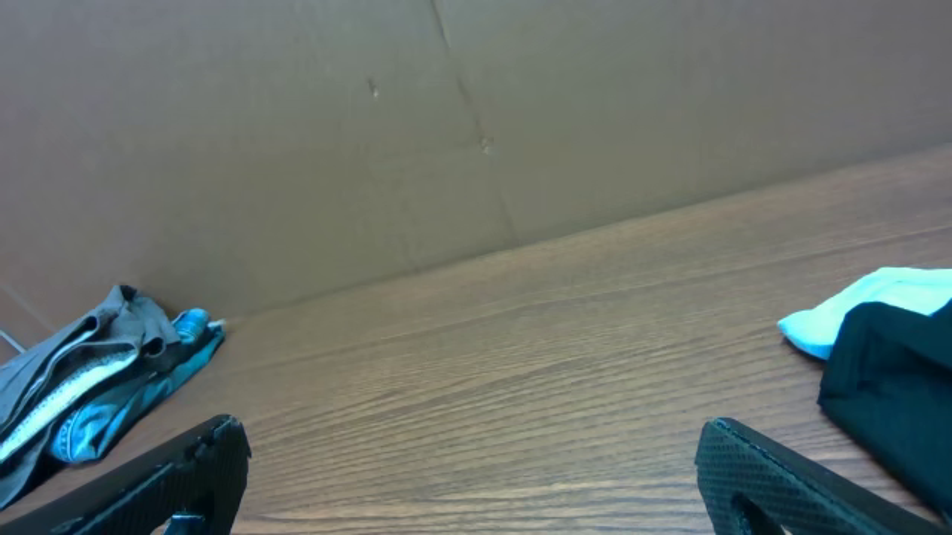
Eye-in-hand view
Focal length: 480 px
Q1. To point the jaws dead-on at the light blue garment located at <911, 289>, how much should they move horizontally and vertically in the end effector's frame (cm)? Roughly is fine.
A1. 30 cm to the right and 8 cm down.

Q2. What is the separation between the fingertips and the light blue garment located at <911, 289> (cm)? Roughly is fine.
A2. 38 cm.

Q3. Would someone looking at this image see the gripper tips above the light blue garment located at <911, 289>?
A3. No.

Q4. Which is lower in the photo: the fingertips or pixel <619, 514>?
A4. Pixel <619, 514>.

